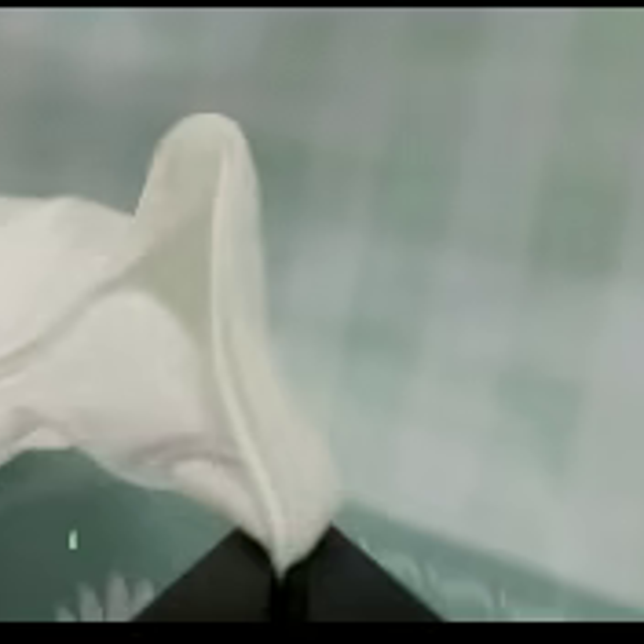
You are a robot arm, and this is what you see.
Q1. Could you tell me how far apart the spot at pixel (601,572) and the spot at pixel (448,246) really are?
a. 27.3 centimetres
b. 74.4 centimetres
c. 45.0 centimetres
d. 16.5 centimetres
A1. d

Q2. What is the distance between the camera and the spot at pixel (495,301)?
a. 20.9 centimetres
b. 5.6 centimetres
c. 10.8 centimetres
d. 40.5 centimetres
A2. d

Q3. Is the spot at pixel (382,137) at less than 20 centimetres from the camera?
a. Yes
b. No
A3. b

